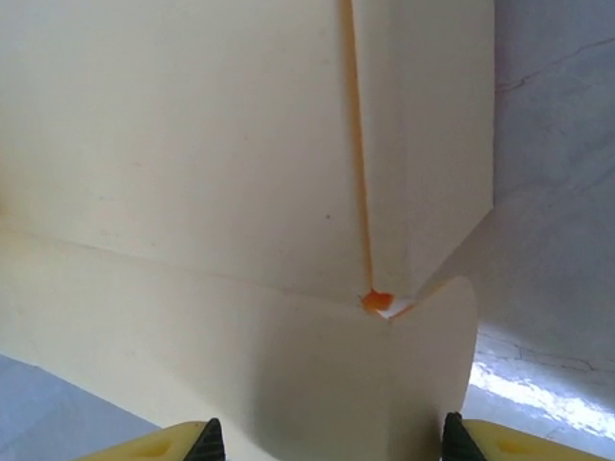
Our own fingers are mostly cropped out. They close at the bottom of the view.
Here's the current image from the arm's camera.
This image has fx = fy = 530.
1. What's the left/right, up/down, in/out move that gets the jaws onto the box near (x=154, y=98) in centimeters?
Left: 3.0 centimeters; up: 5.6 centimeters; forward: 2.2 centimeters
